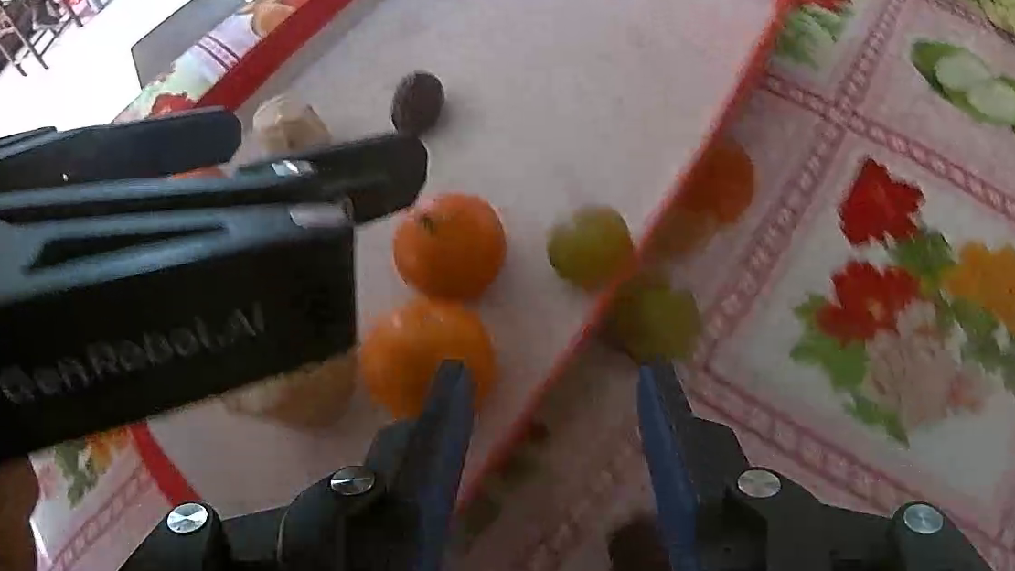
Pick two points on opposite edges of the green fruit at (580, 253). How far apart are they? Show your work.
Actual size ≈ 2.5 cm
Edge pixels: (555, 271), (626, 224)
Apparent size = √((626 − 555)² + (271 − 224)²) = 85 px
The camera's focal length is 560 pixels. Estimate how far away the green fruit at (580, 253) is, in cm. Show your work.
Distance = focal length × actual size / apparent size = 560 × 2.5 / 85 = 16.5 cm
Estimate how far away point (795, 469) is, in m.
0.136
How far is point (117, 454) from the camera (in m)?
0.159
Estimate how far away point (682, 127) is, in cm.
20.2
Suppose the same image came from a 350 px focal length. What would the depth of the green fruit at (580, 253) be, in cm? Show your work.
Distance = focal length × actual size / apparent size = 350 × 2.5 / 85 = 10.3 cm
